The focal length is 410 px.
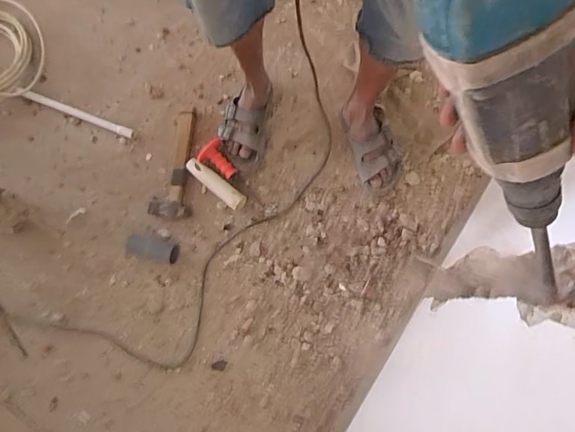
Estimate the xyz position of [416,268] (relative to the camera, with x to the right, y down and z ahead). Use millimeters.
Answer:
(301, 121, 965)

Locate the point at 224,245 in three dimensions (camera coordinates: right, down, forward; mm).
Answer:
(-156, 74, 1035)

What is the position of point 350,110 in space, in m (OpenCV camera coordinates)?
(0.153, -0.257, 1.014)

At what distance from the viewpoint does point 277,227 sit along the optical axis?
1039mm

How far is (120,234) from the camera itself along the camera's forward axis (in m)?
1.05

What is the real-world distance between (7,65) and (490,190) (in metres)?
1.28

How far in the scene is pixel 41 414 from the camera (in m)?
0.95

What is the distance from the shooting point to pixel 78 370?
0.98 m

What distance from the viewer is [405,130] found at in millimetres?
1089

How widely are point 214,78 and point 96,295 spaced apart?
2.096 feet

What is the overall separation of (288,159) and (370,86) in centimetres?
31.2

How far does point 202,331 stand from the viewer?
3.260ft

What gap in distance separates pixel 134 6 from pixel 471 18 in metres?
1.21

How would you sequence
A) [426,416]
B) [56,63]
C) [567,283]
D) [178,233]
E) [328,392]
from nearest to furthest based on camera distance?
[567,283]
[426,416]
[328,392]
[178,233]
[56,63]

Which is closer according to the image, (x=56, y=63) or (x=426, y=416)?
(x=426, y=416)

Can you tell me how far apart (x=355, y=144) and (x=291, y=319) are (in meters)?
0.46

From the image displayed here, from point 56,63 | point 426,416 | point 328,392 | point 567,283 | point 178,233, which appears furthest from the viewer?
point 56,63

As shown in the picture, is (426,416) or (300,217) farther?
(300,217)

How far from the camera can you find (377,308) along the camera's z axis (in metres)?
0.97

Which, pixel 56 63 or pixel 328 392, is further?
pixel 56 63

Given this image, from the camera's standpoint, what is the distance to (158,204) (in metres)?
1.05

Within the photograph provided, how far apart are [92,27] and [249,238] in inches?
29.85

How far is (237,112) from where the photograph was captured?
103.4cm
